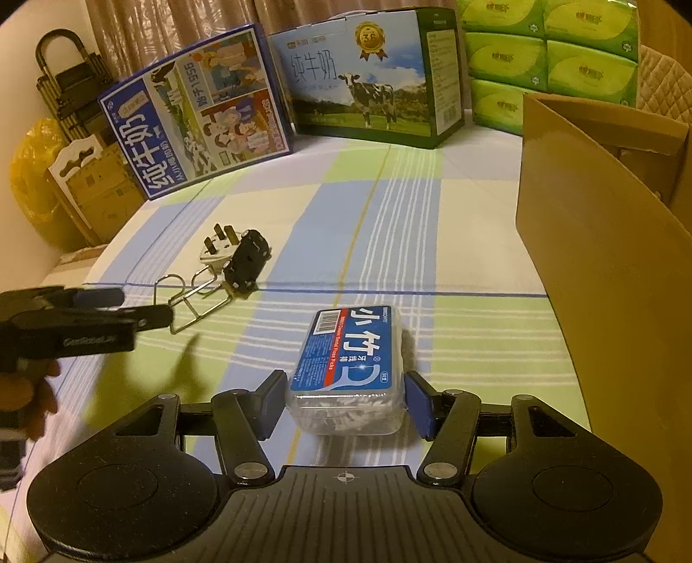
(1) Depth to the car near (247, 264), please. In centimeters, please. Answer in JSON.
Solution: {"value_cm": 28.2}
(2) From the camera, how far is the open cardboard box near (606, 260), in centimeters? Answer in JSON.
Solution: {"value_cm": 12.2}
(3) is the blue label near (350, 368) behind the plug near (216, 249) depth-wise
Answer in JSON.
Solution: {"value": false}
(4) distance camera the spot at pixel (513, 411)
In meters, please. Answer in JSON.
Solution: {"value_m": 0.077}
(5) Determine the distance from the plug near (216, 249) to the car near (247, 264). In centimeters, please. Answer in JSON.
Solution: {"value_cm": 5.0}
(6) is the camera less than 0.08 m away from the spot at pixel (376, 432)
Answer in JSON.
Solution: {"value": false}
